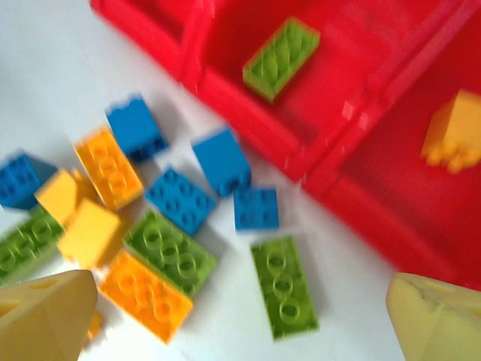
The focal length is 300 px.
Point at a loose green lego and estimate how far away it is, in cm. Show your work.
Pixel: (285, 287)
Opposite edges: (270, 241), (297, 333)
Size in the image = √((297 − 270)² + (333 − 241)²) = 96 px
Real size ≈ 6.1 cm
Depth = focal length × real size ÷ size in the image = 300 × 6.1 ÷ 96 = 19.1 cm
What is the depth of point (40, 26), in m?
0.294
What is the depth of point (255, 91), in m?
0.239
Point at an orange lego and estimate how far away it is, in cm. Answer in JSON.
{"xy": [451, 138], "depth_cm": 20.5}
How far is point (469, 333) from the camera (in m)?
0.063
